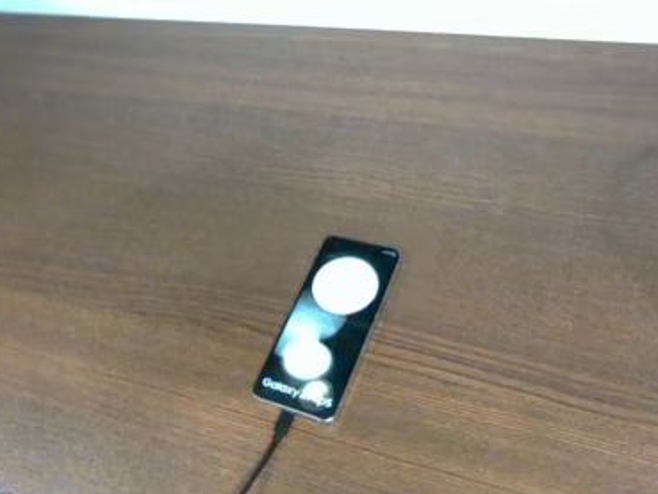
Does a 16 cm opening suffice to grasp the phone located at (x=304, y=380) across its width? yes
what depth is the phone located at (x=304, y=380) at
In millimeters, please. about 459 mm
